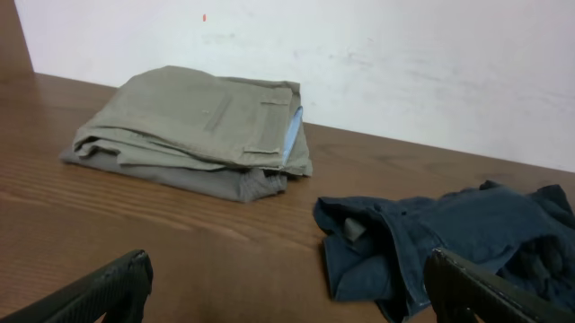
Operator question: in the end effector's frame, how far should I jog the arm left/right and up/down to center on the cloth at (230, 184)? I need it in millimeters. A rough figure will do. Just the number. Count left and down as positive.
75, 117
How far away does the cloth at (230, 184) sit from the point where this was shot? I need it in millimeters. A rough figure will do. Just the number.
371
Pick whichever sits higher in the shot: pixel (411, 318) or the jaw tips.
the jaw tips
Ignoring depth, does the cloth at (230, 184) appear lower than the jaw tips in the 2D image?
no
